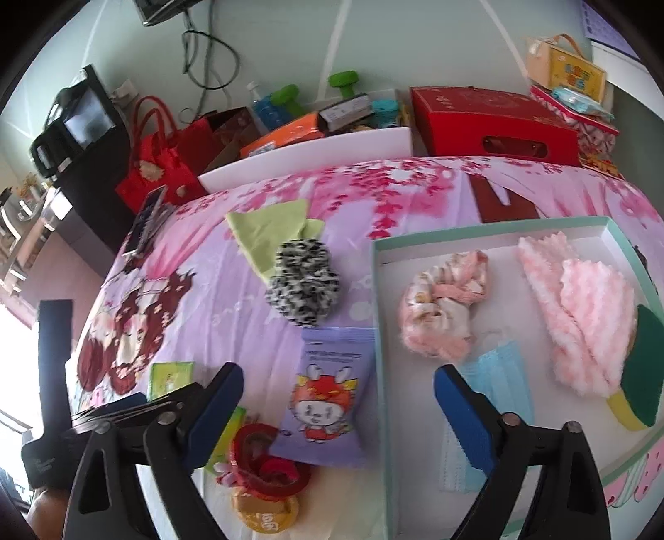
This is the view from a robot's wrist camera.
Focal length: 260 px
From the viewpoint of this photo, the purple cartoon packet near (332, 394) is 154 mm away.
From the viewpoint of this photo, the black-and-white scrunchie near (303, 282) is 193 mm away.
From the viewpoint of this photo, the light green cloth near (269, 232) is 302 mm away.
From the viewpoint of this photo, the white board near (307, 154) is 375 mm away.
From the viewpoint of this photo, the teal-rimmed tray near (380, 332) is 171 mm away.
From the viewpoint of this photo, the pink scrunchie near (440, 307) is 164 mm away.
